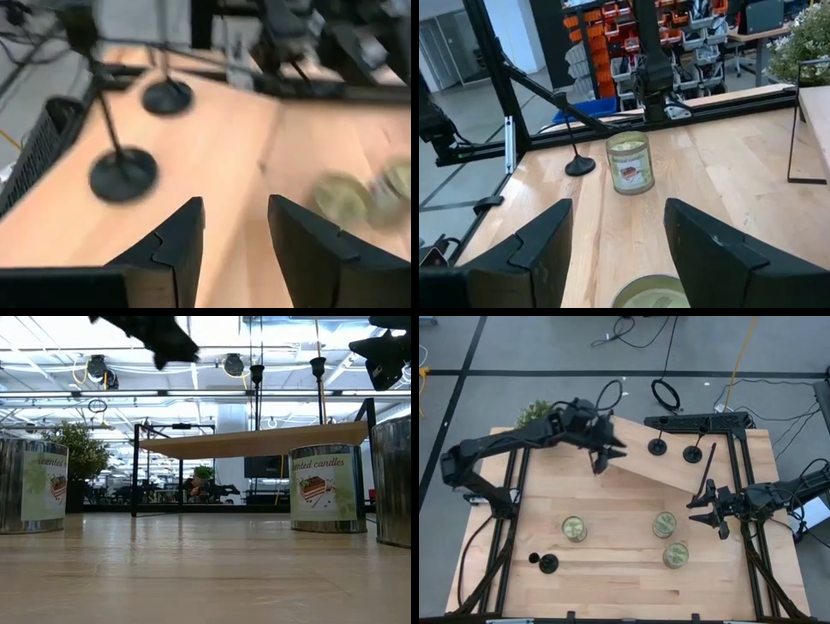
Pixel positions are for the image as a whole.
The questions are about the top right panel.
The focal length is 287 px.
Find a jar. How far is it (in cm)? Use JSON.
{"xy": [630, 163], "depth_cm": 47.9}
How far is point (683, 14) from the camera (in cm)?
202.4
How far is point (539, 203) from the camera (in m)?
0.550
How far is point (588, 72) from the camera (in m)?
2.679
